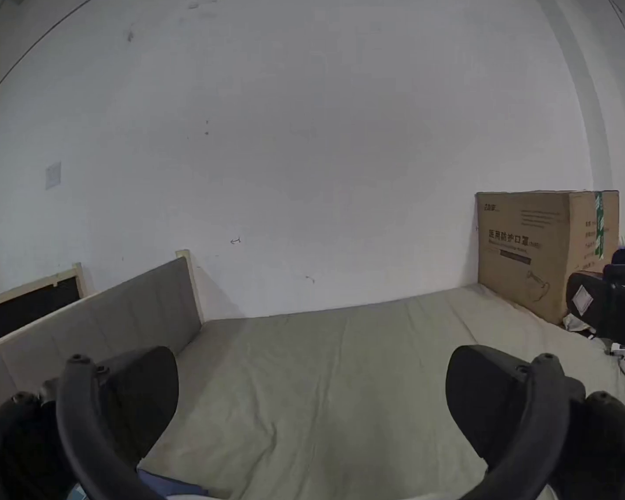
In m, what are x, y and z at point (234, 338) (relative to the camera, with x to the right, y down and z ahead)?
(-0.333, 0.381, 1.001)

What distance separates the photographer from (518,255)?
86.0cm

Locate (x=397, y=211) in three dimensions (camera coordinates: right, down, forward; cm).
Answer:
(40.2, -17.7, 113.1)

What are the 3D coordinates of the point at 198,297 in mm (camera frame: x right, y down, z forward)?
(-589, 254, 1204)

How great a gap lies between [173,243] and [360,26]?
151.0 cm

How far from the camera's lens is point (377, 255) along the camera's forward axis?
1169 millimetres

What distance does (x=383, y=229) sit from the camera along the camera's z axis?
1146 millimetres

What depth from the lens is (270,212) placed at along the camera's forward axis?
1130 mm

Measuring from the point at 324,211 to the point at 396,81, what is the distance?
2.476 feet

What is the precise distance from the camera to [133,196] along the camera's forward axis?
110.6 cm

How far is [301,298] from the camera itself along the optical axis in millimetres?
1205

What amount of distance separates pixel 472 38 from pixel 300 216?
150.1 centimetres

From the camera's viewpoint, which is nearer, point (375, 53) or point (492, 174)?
point (375, 53)

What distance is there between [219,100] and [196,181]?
1.365ft

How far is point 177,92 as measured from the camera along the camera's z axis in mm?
1007

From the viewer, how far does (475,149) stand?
1064 mm

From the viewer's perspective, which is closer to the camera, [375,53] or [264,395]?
[264,395]

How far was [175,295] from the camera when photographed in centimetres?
96.0

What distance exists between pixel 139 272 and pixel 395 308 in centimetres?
136.0

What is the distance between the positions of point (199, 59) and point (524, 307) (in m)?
1.97
